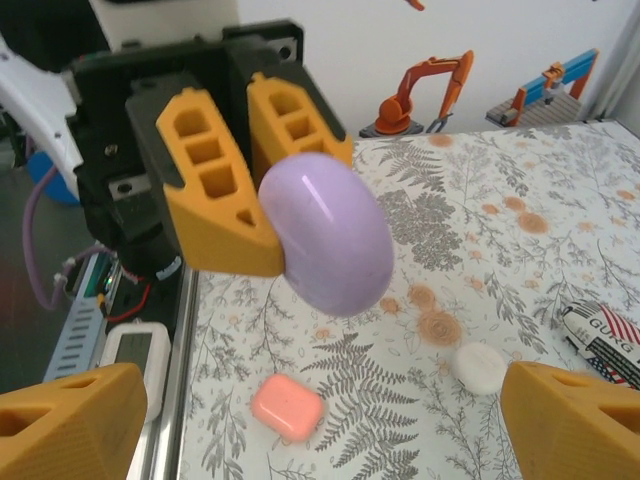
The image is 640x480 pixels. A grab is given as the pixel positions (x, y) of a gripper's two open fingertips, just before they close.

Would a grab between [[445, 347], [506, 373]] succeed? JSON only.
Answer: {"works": true}

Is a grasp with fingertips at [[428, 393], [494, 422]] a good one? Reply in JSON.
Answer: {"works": false, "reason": "misses"}

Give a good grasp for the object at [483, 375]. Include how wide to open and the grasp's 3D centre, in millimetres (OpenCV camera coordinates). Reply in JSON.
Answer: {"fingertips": [[442, 351], [506, 391]], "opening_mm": 65, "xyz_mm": [145, 126, 374]}

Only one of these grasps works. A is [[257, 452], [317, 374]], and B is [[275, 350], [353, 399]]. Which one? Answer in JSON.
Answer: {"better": "A", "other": "misses"}

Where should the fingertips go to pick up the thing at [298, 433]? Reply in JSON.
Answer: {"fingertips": [[266, 443], [307, 379]]}

